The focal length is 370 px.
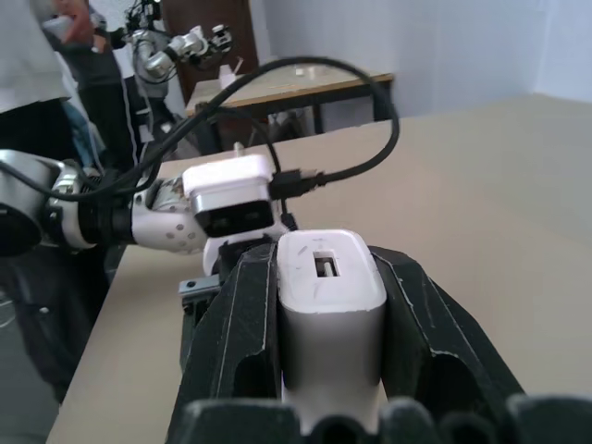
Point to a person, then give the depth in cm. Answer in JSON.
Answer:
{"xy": [37, 56], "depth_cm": 88.1}

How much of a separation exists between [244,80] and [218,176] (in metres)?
0.079

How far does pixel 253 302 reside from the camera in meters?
0.066

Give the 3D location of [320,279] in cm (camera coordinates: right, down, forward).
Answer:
(0.6, 1.2, 7.7)

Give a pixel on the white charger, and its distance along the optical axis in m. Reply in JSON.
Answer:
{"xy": [331, 306], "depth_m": 0.070}

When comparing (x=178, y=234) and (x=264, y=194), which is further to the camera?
(x=178, y=234)

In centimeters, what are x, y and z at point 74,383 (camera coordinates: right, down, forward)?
(-15.9, 11.9, 26.4)

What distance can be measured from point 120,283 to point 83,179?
126 millimetres

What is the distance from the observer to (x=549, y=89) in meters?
0.762

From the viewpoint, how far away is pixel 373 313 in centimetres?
7.0

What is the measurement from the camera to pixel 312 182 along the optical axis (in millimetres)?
225

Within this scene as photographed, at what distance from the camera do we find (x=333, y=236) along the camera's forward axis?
0.092 meters

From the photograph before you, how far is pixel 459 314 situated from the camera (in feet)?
0.214

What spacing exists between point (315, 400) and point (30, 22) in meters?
1.139

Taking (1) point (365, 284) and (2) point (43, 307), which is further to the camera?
(2) point (43, 307)

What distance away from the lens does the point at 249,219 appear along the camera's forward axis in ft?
0.736

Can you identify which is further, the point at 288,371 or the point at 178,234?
the point at 178,234

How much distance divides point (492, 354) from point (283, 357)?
3.9 cm

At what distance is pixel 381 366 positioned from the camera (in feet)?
0.258
